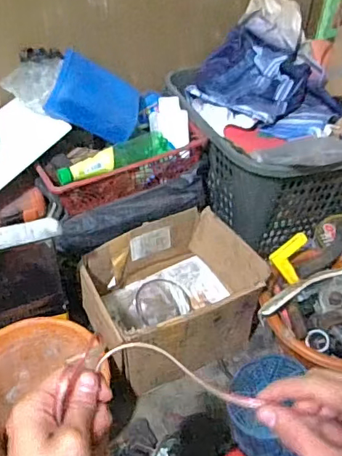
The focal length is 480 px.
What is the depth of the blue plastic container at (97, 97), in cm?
95.1
